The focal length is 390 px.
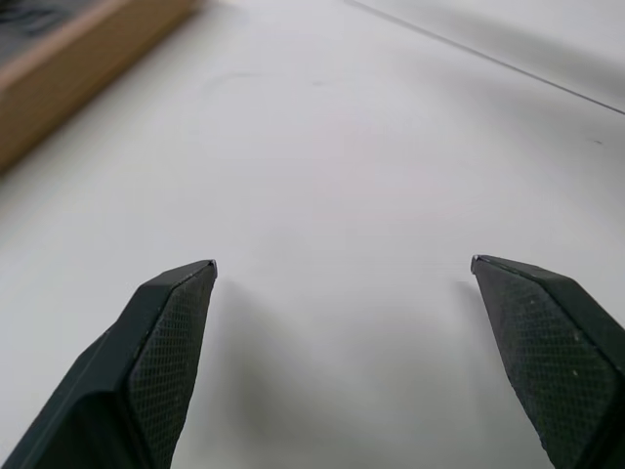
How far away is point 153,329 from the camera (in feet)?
0.211

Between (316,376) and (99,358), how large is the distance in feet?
0.186

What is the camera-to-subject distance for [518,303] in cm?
8.0

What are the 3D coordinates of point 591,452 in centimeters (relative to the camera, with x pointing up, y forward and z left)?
(-3.4, 6.0, -4.5)

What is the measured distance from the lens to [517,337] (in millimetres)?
79

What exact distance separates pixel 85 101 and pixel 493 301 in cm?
16.6

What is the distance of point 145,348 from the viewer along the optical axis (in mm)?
61

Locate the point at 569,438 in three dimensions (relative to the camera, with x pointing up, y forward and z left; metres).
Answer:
(-0.033, 0.062, -0.043)

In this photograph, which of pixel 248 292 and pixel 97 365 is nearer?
pixel 97 365

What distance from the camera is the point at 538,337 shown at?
0.237ft

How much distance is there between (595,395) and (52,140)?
177 mm

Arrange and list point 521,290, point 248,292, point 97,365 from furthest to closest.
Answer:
point 248,292 → point 521,290 → point 97,365

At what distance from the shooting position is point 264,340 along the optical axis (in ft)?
0.341

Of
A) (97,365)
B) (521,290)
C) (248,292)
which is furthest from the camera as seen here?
(248,292)

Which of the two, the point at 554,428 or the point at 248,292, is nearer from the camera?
the point at 554,428

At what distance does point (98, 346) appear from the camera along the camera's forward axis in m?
0.062

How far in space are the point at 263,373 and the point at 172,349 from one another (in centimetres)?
3.5

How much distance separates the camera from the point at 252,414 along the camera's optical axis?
91mm

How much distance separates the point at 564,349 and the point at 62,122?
17.7 centimetres

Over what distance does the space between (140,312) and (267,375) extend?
0.043 meters

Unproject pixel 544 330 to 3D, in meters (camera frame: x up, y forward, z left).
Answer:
(-0.018, 0.071, -0.044)

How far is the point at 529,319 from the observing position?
7.5 cm

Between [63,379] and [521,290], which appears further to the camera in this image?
[521,290]
